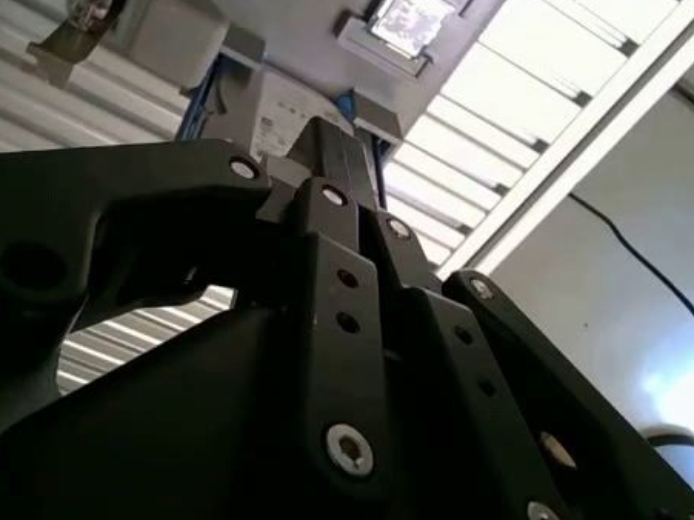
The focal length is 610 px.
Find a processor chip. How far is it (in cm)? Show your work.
Pixel: (408, 20)
Edges: (383, 1), (436, 36)
Size in the image = √((436 − 383)² + (36 − 1)²) = 64 px
Actual size ≈ 3.6 cm
Depth = focal length × actual size ÷ size in the image = 610 × 3.6 ÷ 64 = 34.3 cm
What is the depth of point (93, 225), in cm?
8.0
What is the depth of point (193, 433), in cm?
6.4
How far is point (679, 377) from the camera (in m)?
1.700
